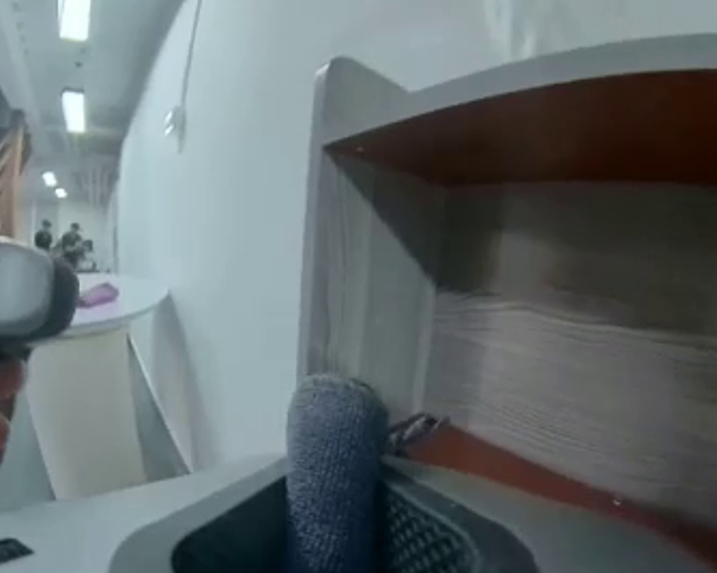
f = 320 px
**Question:** The dark blue-grey cloth at pixel (331,494) or pixel (76,204), which one's closer?
**Answer:** The dark blue-grey cloth at pixel (331,494).

**Question:** Verify: pixel (408,552) has smaller depth from the camera than pixel (574,31). Yes or no?
**Answer:** Yes.

**Question:** How far does the dark blue-grey cloth at pixel (331,494) sit from pixel (400,509)? Report lengths in inches.
**Answer:** 0.7 in.

